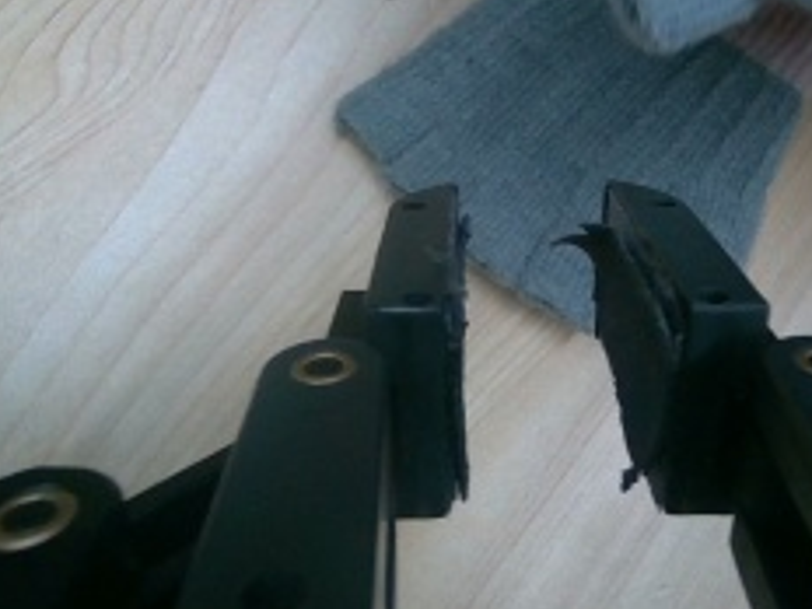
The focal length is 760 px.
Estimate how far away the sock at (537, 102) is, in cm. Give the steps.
Actual size ≈ 10.8 cm
Edges: (417, 50), (760, 199)
Size in pixels = √((760 - 417)² + (199 - 50)²) = 374 px
Depth = focal length · actual size / size in pixels = 760 · 10.8 / 374 = 21.9 cm
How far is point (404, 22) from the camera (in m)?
0.22
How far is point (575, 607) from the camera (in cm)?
18.2
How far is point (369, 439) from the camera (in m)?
0.07
